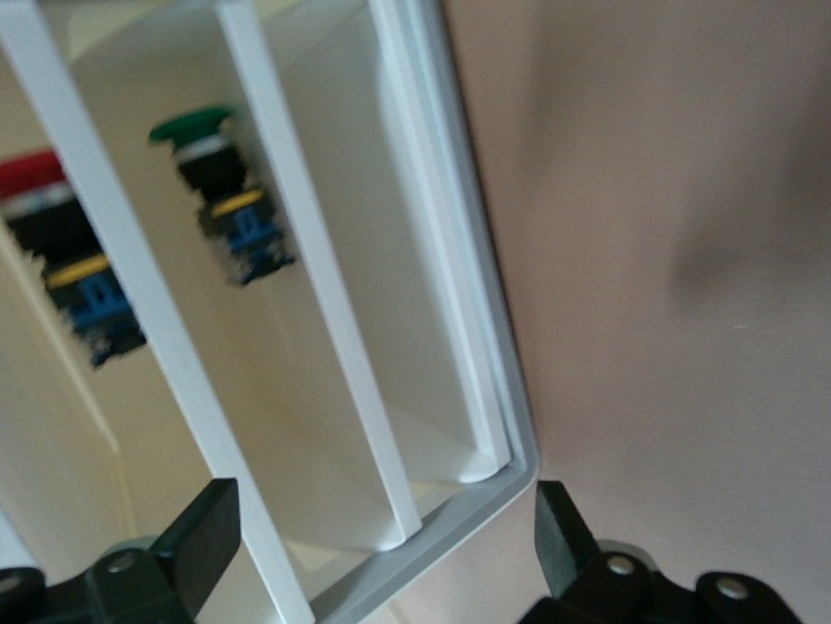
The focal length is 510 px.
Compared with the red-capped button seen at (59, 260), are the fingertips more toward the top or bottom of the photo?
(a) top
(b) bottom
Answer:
(b)
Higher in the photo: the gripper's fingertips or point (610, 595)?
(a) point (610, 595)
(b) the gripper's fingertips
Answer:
(b)
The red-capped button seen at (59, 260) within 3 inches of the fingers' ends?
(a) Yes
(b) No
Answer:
(b)
